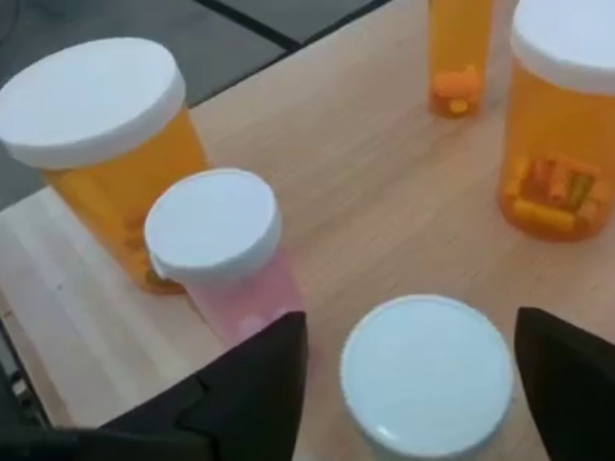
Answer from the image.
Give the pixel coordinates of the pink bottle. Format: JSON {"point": [225, 256]}
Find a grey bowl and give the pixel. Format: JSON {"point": null}
